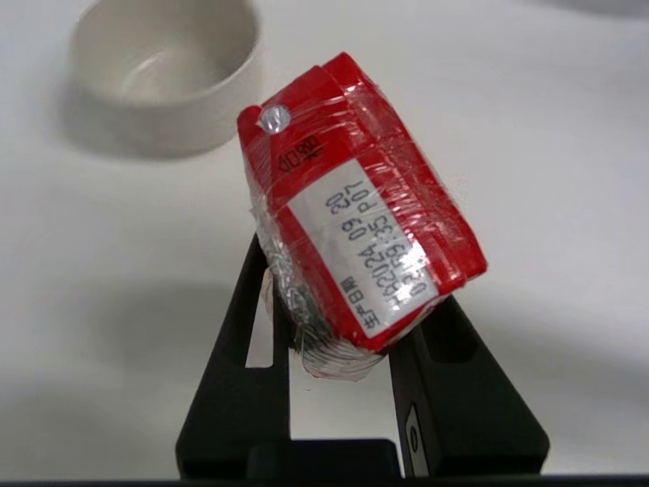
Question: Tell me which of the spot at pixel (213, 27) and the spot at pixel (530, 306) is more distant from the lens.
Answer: spot at pixel (213, 27)

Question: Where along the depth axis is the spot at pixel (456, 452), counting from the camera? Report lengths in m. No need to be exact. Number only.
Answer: 0.06

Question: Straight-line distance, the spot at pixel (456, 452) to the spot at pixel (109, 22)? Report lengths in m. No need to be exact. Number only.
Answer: 0.31

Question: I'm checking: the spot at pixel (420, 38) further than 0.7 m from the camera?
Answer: no

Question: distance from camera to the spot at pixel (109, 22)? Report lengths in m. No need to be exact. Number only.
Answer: 0.27

